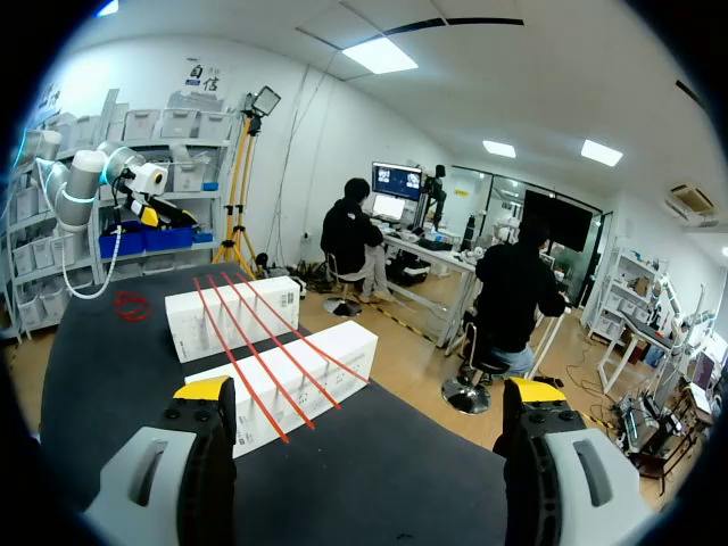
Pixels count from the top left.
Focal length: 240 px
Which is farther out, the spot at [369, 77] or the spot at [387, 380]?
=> Of the spot at [369, 77] and the spot at [387, 380], the camera is farther from the spot at [369, 77].
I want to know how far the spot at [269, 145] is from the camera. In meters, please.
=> The camera is separated from the spot at [269, 145] by 2.15 meters.
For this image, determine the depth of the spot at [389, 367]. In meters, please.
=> Measured from the camera, the spot at [389, 367] is 1.62 meters away.
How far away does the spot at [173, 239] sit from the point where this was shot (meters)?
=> The depth of the spot at [173, 239] is 1.32 meters.
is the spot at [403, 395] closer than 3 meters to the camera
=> yep
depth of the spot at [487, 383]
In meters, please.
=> The estimated depth of the spot at [487, 383] from the camera is 1.46 meters.
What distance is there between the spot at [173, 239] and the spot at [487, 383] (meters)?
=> The spot at [487, 383] lies at a distance from the spot at [173, 239] of about 2.54 meters.
